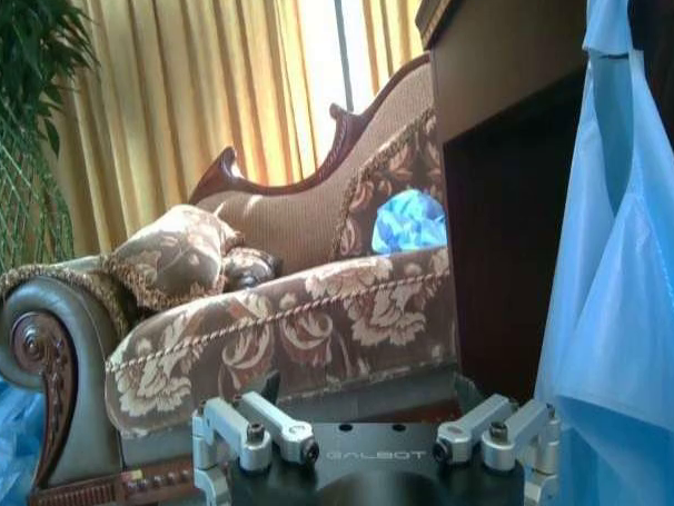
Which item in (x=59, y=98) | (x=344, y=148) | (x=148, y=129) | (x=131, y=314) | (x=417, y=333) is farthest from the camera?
(x=148, y=129)

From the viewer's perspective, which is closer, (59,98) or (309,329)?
(309,329)

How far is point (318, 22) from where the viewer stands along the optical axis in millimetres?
2296

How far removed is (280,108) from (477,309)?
203.2 cm

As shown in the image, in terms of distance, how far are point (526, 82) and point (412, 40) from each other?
2.104 meters

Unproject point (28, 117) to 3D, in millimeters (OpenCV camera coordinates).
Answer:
(-1464, -482, 1748)

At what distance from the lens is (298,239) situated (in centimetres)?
173.1

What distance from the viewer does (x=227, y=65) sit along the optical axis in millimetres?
2338

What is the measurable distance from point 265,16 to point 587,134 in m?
2.409

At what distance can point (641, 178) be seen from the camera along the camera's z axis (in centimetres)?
19.4

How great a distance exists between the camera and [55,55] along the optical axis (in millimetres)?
1937

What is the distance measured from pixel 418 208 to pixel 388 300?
1.671ft

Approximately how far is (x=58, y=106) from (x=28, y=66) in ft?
1.022

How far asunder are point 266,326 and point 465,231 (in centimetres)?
53.5

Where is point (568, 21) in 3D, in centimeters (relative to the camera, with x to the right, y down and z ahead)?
(18.0, -13.5, 27.8)

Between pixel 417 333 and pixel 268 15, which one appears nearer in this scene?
pixel 417 333

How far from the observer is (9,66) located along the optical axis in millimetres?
1710

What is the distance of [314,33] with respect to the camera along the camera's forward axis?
2.304 metres

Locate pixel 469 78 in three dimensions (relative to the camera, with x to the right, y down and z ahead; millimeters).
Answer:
(169, -166, 459)

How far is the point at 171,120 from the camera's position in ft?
7.776

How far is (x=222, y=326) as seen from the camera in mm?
925

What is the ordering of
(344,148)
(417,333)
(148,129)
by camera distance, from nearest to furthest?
(417,333)
(344,148)
(148,129)
